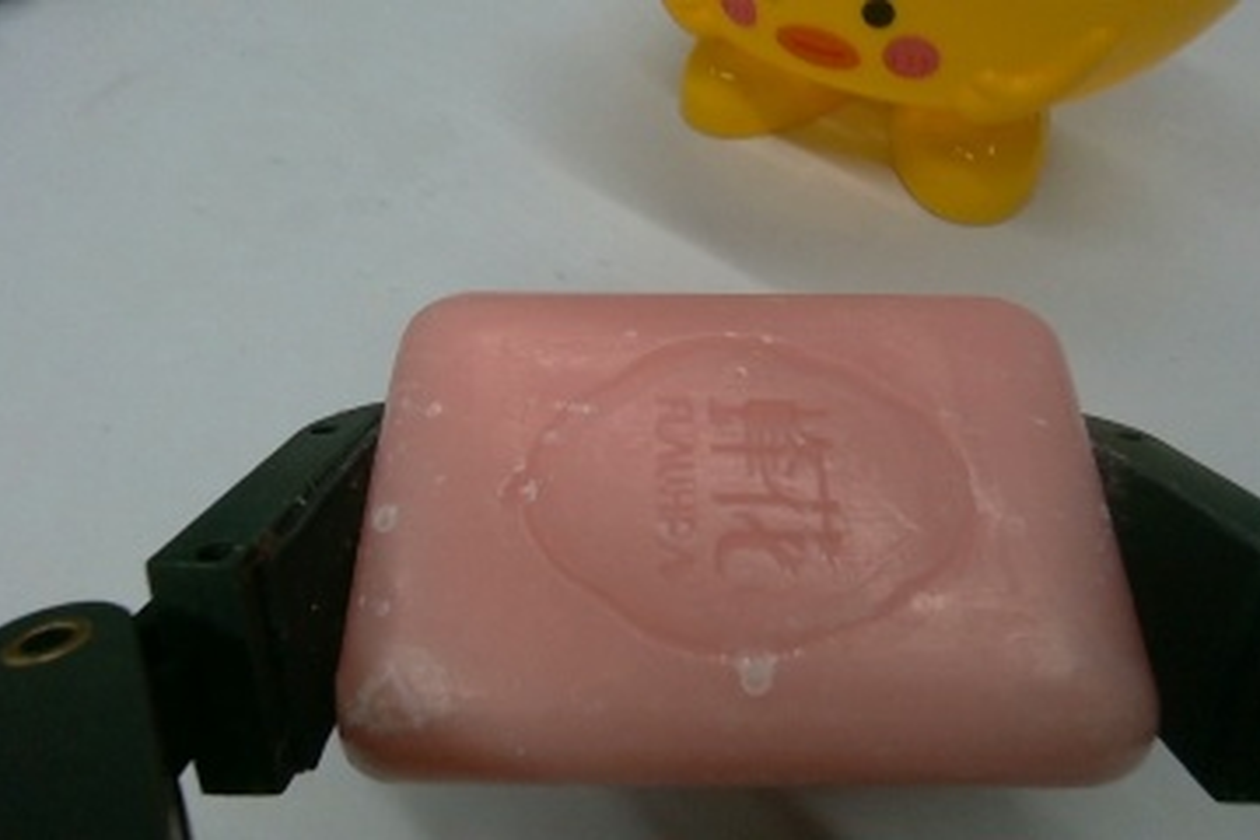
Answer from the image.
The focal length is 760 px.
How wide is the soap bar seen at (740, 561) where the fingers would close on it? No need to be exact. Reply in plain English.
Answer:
Approximately 50 millimeters.
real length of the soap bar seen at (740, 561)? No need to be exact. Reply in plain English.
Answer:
74 millimeters.
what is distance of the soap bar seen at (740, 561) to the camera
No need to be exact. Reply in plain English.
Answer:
I'd say 72 millimeters.
